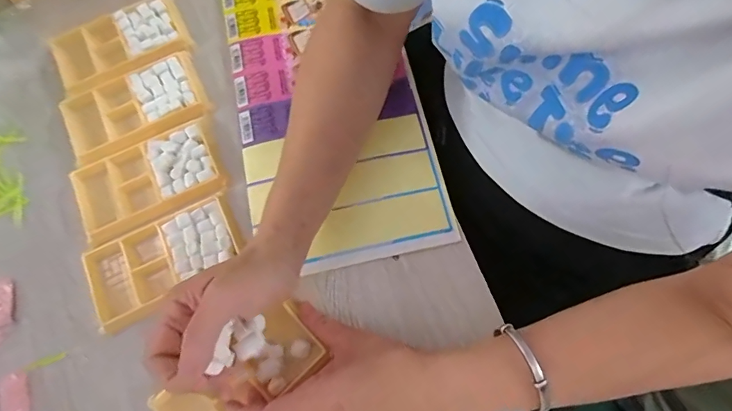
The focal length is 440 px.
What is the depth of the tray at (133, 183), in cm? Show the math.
Opposite edges: (79, 210), (217, 151)
Real span ≈ 14.0 cm
Apparent span = sqrt((217 - 79)^2 + (210 - 151)^2) = 150 px
Distance from the camera = focal length * real span / apparent span = 440 * 14.0 / 150 = 41.1 cm
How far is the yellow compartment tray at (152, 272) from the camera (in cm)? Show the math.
Opposite edges: (91, 296), (239, 230)
Real span ≈ 14.0 cm
Apparent span = sqrt((239 - 91)^2 + (296 - 230)^2) = 162 px
Distance from the camera = focal length * real span / apparent span = 440 * 14.0 / 162 = 38.0 cm
